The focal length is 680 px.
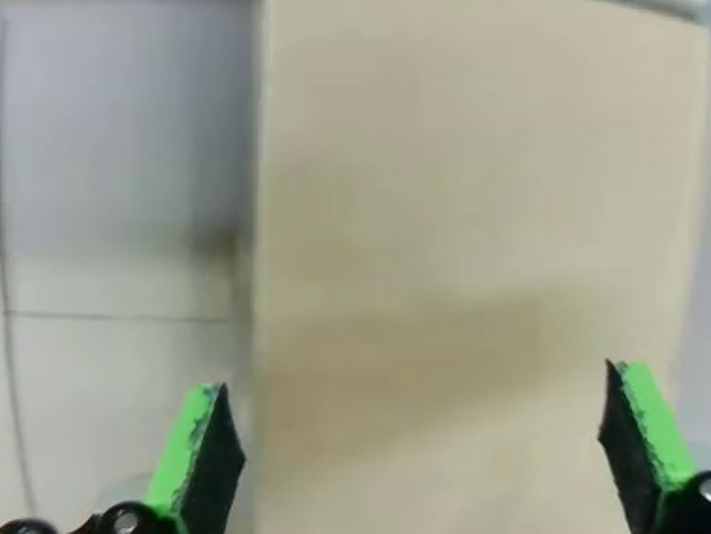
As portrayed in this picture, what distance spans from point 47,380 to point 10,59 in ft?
0.42

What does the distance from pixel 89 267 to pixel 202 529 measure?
16.1 centimetres

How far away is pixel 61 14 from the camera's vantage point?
0.22 metres

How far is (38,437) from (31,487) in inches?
1.11

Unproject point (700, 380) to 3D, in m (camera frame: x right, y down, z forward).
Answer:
(0.178, 0.061, 0.322)

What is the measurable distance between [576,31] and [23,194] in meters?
0.20

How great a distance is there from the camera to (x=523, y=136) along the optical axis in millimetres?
155

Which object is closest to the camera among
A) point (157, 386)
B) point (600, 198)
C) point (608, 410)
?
point (608, 410)

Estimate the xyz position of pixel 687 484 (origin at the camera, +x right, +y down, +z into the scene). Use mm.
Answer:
(53, 36, 98)

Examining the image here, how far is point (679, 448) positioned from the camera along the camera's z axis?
10.7cm

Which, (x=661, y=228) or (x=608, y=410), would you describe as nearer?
(x=608, y=410)

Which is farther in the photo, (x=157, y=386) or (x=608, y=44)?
(x=157, y=386)

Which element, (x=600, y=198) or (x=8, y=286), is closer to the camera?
(x=600, y=198)

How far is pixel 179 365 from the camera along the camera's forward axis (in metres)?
0.27

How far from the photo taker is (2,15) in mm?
219

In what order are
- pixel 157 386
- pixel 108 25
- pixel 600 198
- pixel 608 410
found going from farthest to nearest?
pixel 157 386, pixel 108 25, pixel 600 198, pixel 608 410

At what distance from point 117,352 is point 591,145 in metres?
0.19

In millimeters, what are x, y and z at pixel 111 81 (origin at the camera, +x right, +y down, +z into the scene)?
(-90, -67, 234)

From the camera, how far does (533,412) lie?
17.5 cm

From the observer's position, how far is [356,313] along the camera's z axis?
0.517 feet

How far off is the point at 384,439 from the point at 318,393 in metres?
0.02

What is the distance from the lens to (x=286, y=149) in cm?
14.4

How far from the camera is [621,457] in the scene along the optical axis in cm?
12.3
